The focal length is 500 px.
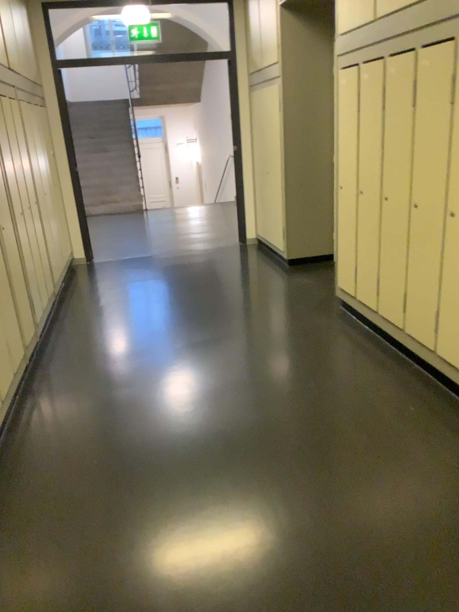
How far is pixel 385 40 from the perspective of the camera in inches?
112

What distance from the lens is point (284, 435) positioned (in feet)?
8.18

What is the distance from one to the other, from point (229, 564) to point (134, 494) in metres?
0.57

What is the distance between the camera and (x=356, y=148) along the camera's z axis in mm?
3416

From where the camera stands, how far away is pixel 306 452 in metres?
2.35

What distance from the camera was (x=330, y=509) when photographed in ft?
6.53

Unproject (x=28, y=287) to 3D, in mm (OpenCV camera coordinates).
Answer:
(-1355, -84, 3398)

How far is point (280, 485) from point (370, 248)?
1863mm

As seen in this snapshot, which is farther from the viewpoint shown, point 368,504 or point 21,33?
point 21,33

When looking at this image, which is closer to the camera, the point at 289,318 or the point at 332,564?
the point at 332,564

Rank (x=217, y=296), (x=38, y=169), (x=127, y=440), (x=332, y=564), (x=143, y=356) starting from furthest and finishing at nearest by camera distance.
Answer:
(x=217, y=296), (x=38, y=169), (x=143, y=356), (x=127, y=440), (x=332, y=564)

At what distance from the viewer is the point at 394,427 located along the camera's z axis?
2469mm

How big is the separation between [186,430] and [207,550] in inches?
31.5

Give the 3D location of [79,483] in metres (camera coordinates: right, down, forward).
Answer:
(-0.67, 0.83, 2.25)

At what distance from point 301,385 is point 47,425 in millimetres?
1438

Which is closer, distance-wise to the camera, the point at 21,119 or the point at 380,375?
the point at 380,375

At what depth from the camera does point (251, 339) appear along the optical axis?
3619 millimetres

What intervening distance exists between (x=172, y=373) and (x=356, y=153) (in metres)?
1.93

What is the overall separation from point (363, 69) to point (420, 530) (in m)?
2.67

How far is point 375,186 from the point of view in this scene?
10.6ft

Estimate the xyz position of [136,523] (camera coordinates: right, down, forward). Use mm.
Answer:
(-367, 892, 1992)

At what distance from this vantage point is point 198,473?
227cm

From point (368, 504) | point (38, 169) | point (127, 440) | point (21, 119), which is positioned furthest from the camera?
point (38, 169)
